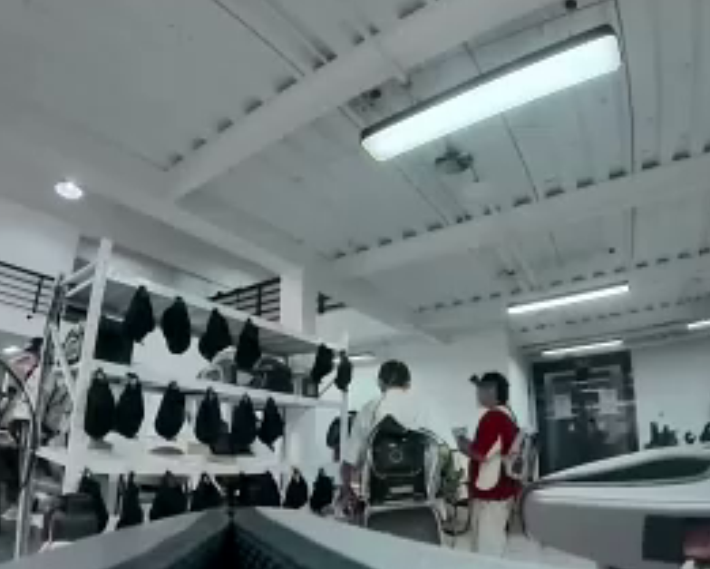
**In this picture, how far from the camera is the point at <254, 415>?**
roughly 2.09 m

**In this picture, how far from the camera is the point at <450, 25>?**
roughly 1.65 m

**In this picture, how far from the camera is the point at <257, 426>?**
roughly 2.09 m

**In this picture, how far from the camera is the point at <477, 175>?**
roughly 2.89 m

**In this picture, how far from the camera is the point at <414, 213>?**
roughly 3.37 m

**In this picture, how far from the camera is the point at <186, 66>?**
roughly 1.83 m

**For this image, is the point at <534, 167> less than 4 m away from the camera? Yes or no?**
yes

